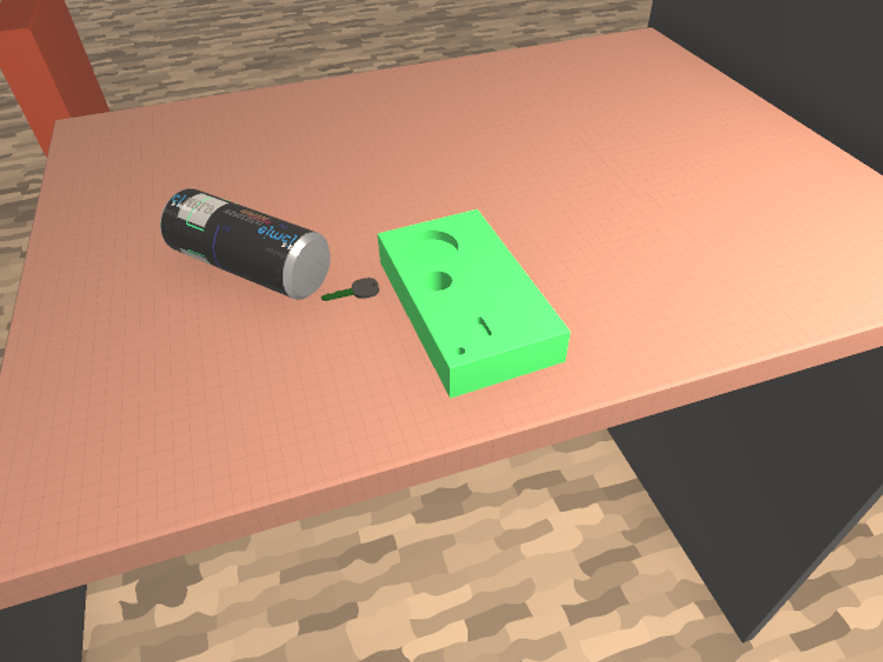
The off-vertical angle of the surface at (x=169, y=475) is 90°.
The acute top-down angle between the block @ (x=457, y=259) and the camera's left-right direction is 69°.
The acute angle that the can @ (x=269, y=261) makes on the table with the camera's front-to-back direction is 59°.
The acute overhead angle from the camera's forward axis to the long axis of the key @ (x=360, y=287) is 73°.
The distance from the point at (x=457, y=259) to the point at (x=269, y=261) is 137 mm.
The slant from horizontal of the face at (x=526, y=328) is 0°.
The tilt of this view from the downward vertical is 45°.
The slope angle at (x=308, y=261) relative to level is 90°.
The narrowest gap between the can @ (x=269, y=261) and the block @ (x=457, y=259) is 39 mm.
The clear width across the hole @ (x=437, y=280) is 22 mm.
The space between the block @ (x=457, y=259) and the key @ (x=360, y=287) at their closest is 10 mm.
